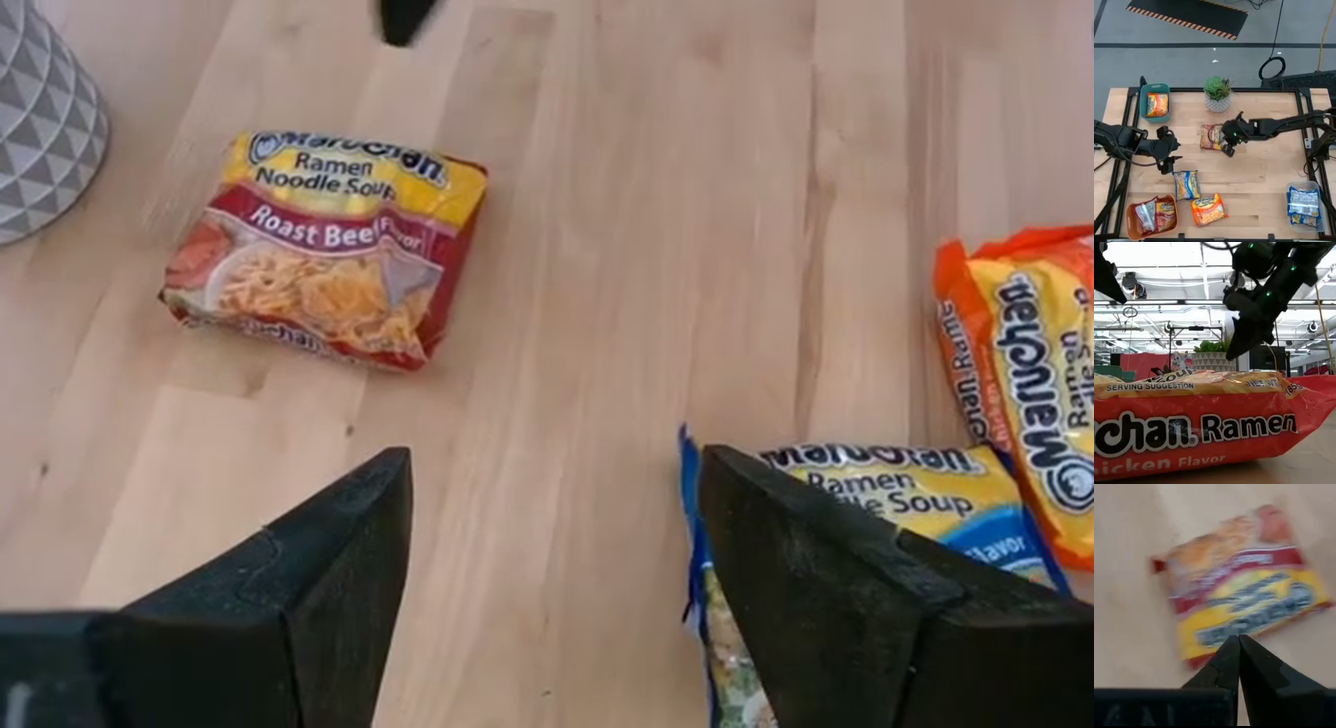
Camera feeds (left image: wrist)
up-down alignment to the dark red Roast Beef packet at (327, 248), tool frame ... 0.9 centimeters up
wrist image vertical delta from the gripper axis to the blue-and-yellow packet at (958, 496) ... 6.5 centimeters down
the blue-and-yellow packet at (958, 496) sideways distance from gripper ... 15.1 centimeters to the right
